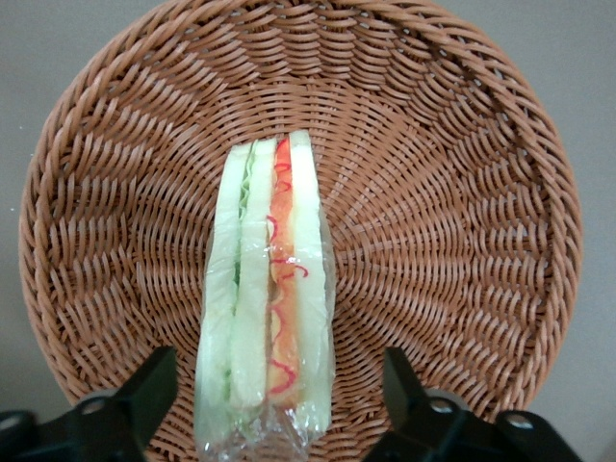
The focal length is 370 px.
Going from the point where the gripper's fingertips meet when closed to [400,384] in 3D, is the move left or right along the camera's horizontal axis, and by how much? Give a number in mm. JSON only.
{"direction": "right", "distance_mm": 41}

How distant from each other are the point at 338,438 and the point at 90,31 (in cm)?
29.8

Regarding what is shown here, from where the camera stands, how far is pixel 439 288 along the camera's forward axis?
0.236 m

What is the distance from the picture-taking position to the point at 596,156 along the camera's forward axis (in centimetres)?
24.3

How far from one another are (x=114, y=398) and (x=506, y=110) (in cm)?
20.3

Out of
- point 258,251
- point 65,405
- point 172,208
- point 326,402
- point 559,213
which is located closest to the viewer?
point 326,402

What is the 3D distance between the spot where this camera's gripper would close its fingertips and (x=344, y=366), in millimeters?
97

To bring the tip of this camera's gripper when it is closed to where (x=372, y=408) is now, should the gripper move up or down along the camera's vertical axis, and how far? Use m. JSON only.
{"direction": "down", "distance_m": 0.062}

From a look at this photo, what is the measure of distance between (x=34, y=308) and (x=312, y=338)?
0.161m

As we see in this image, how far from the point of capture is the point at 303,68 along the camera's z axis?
0.700 ft

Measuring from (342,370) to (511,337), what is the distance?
0.345ft

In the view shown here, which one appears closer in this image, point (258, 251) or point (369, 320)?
point (258, 251)

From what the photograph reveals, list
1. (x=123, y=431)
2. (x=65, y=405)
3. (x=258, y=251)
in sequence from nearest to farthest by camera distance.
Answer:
(x=123, y=431) → (x=258, y=251) → (x=65, y=405)

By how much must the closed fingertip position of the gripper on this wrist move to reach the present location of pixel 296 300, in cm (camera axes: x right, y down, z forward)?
(0.7, -2.7, -1.5)

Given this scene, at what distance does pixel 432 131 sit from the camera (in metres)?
0.222

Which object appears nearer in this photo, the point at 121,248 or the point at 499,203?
the point at 499,203

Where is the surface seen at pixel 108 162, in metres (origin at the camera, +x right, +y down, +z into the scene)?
(-0.113, -0.041, 0.208)

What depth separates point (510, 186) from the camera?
8.00 inches

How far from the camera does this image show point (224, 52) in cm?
19.5

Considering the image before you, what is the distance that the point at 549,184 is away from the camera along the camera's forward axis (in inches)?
7.27

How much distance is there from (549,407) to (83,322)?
320 millimetres

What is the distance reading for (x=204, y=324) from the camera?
14.8 centimetres

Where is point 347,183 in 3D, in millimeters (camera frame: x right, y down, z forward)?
(23, -33, 231)

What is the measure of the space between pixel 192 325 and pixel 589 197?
0.277m

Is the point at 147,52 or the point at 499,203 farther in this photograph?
the point at 499,203

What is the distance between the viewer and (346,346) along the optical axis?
0.247 m

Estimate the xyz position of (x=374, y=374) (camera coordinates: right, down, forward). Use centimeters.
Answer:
(4.3, 9.4, 25.1)
